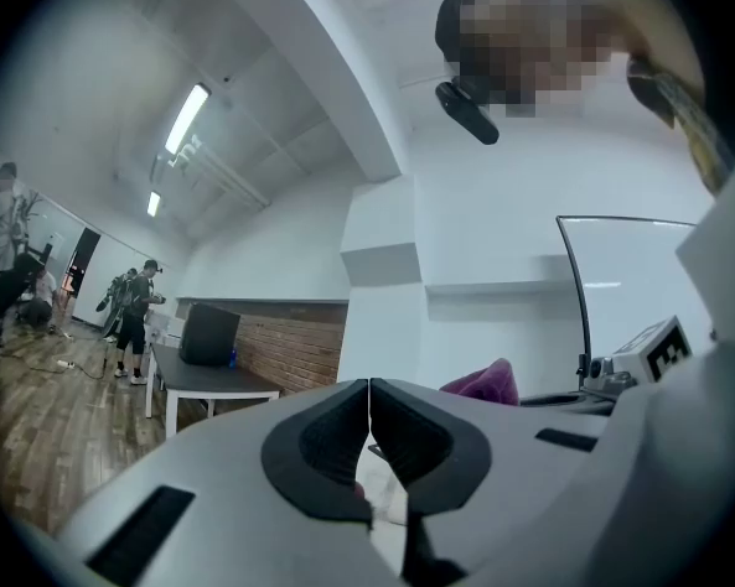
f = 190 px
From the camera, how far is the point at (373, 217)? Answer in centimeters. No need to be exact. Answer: 97 cm
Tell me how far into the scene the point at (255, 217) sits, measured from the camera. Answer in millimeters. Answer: 2409 mm
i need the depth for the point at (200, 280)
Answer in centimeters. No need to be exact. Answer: 284 cm
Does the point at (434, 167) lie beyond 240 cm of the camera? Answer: No
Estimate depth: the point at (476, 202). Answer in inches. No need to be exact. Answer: 37 in
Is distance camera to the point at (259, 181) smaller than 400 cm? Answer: Yes
